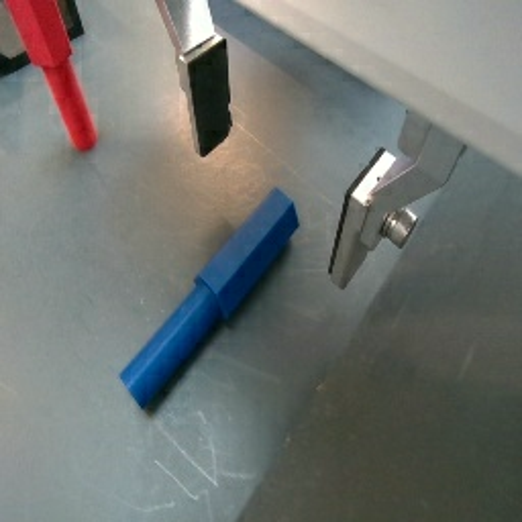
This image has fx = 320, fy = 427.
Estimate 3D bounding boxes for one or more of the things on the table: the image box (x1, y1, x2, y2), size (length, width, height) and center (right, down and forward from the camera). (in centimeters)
blue plastic peg: [120, 190, 300, 408]; [9.7, 1.8, 2.0]; [-1.9, 1.2, 14.9] cm

